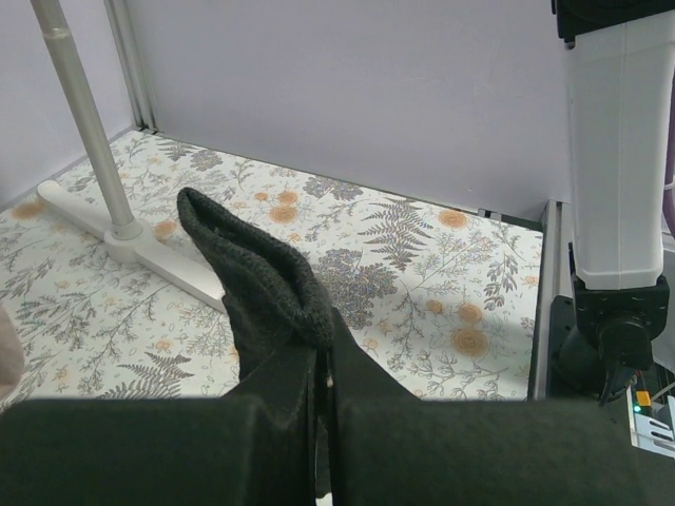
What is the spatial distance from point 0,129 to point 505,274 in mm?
720

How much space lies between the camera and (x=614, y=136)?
0.282m

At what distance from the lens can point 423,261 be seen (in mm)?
582

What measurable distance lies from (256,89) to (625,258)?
2.024ft

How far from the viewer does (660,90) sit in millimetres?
257

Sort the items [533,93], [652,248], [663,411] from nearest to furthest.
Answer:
[652,248], [663,411], [533,93]

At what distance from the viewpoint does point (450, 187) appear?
74.2cm

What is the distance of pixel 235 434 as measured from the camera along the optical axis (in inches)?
1.28

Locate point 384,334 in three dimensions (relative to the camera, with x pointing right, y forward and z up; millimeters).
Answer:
(51, 491, -89)

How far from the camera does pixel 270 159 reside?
2.739 feet

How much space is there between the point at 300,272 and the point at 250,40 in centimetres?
69.4

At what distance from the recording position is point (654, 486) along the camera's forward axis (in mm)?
376

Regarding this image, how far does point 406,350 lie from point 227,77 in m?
0.555

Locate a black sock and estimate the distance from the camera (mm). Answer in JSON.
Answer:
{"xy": [246, 269], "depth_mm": 123}

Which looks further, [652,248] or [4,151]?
[4,151]

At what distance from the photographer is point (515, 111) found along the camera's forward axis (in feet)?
2.094

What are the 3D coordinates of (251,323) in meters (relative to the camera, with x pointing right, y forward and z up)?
(-0.025, 0.132, -0.020)

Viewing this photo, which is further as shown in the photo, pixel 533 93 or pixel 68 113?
pixel 68 113
